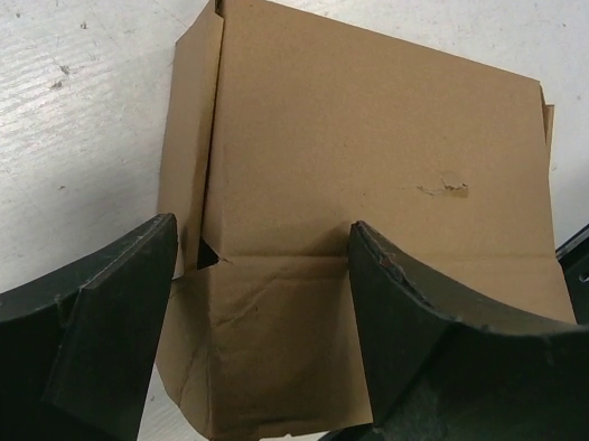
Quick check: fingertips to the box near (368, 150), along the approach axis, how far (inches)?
1.2 in
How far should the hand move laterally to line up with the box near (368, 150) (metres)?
right by 0.039 m
